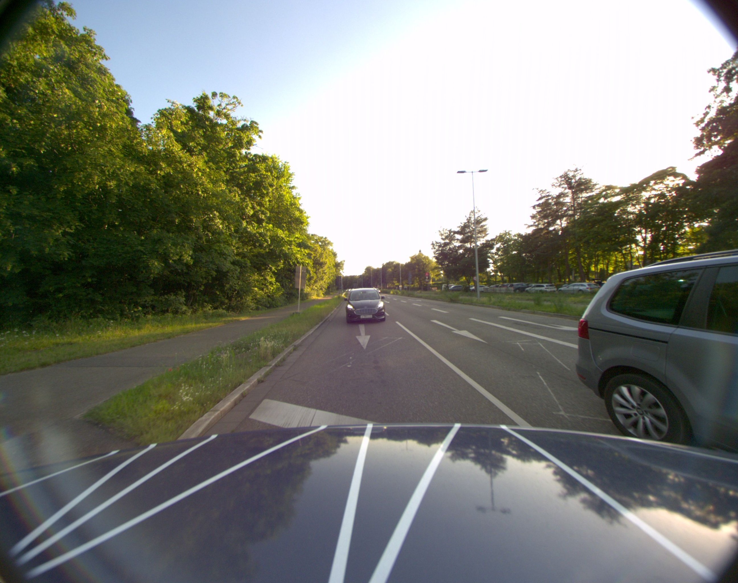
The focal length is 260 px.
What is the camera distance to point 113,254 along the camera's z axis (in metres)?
9.86

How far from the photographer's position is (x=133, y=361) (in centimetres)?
641

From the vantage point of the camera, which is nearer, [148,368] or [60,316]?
[148,368]

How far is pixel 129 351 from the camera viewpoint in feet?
23.7

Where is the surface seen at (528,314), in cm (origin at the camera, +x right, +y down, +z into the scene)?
(771, 97, 1263)

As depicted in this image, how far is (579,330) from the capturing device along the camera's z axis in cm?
297

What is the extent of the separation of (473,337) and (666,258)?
42.7 meters

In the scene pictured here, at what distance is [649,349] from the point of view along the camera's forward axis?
2235 mm

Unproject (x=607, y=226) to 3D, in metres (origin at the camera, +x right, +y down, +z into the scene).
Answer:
(33.62, -9.66, 36.72)

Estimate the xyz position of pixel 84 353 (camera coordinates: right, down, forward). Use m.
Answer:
(-7.56, 1.55, 6.85)

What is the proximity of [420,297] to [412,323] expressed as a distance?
22463mm

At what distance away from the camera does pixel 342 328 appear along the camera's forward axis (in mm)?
11632

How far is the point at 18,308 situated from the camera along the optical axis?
9673 millimetres

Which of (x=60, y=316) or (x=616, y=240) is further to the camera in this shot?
(x=616, y=240)

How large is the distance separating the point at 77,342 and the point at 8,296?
4207 millimetres

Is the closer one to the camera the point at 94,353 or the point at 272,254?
the point at 94,353

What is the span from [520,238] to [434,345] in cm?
6154

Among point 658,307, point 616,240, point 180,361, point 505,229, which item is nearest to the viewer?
point 658,307

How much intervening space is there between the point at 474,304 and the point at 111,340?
18957 millimetres

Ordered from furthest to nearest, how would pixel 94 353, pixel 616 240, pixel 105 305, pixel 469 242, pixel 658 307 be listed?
pixel 469 242, pixel 616 240, pixel 105 305, pixel 94 353, pixel 658 307

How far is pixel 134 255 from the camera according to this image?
998 cm

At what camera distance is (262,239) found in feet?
59.7

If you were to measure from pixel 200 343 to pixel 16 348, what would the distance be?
452 centimetres
